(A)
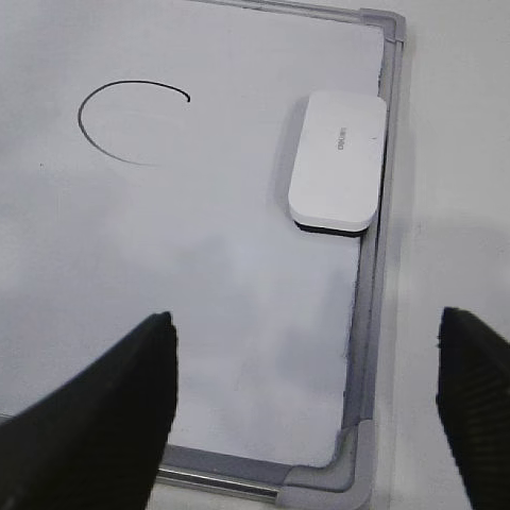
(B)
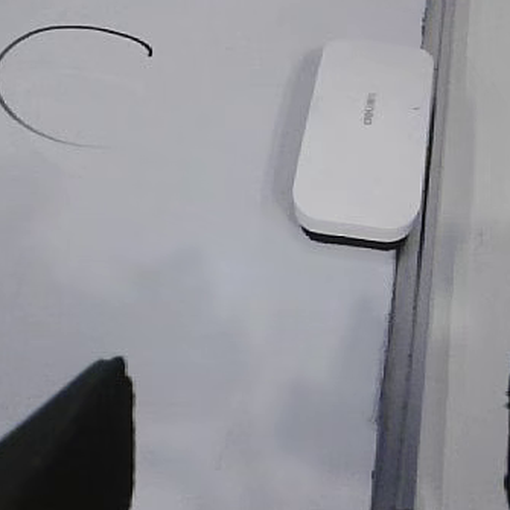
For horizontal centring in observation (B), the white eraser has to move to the left.
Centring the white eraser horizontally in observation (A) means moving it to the left.
